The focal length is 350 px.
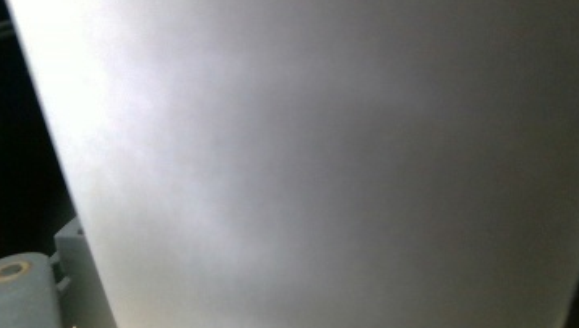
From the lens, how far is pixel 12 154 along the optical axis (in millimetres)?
1082

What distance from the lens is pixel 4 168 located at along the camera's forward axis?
1.08 metres

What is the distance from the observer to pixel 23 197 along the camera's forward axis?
44.88 inches

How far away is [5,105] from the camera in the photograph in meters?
1.03

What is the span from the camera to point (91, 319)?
3.04 inches
